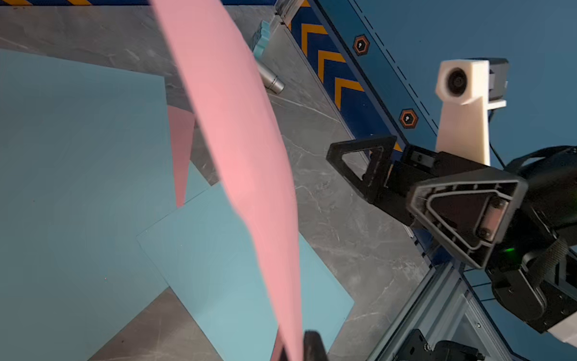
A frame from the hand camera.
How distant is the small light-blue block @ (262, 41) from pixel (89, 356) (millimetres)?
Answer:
Looks like 537 millimetres.
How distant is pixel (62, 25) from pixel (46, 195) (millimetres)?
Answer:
Looks like 261 millimetres.
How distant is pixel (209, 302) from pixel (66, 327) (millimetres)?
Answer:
Looks like 157 millimetres.
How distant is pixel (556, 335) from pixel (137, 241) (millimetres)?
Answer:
Looks like 484 millimetres.
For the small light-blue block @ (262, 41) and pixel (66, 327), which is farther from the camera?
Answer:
Probably the small light-blue block @ (262, 41).
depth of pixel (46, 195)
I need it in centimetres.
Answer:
Close to 40.7 centimetres.
